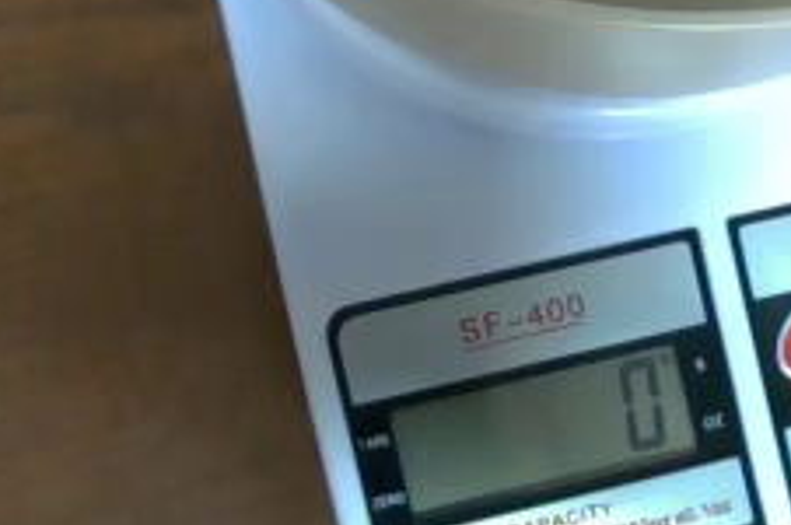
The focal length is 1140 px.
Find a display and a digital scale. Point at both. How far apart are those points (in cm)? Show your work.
Display: at (565, 428), depth ≈ 20.0 cm
Digital scale: at (719, 334), depth ≈ 20.2 cm
Gap across the image ≈ 3.2 cm
Depth gap = 20.2 - 20.0 = 0.2 cm
Straight-line distance = √(gap across the image² + depth gap²) = √(3.2² + 0.2²) = 3.2 cm
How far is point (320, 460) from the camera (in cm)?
21.5
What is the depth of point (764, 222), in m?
0.203
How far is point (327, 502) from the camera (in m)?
0.214
